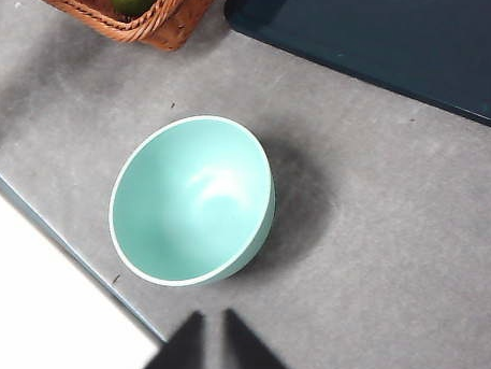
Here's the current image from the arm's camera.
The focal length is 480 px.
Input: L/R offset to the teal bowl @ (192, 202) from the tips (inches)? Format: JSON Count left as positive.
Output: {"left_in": 0.6}
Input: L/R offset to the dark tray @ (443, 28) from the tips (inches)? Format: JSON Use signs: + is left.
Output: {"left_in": -6.4}
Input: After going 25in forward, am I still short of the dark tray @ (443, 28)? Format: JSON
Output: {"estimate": false}
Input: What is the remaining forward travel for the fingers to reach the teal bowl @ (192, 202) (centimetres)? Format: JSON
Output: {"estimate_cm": 25.0}
